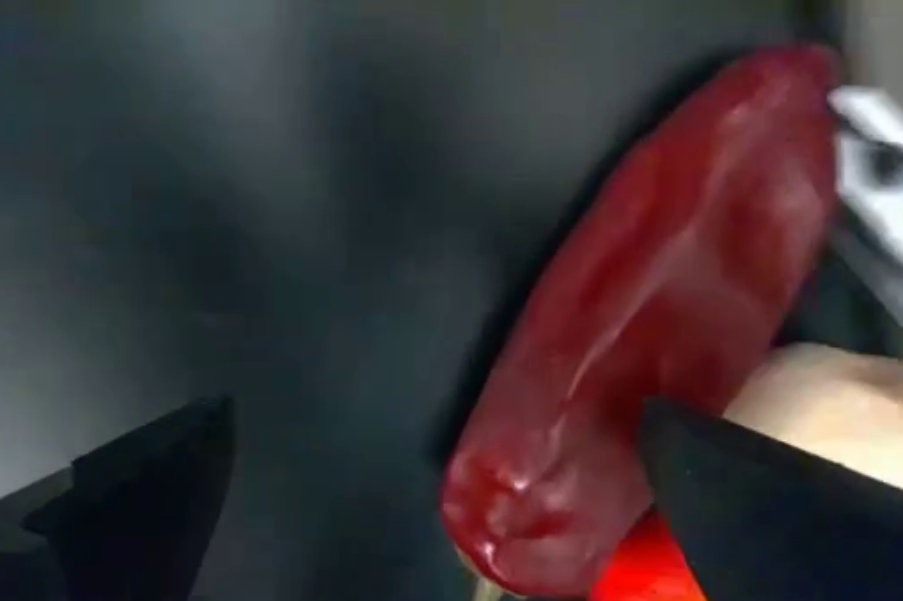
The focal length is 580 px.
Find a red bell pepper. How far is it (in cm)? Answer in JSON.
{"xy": [667, 284], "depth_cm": 11.5}
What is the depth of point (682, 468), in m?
0.092
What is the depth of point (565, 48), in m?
0.120
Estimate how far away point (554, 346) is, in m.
0.120
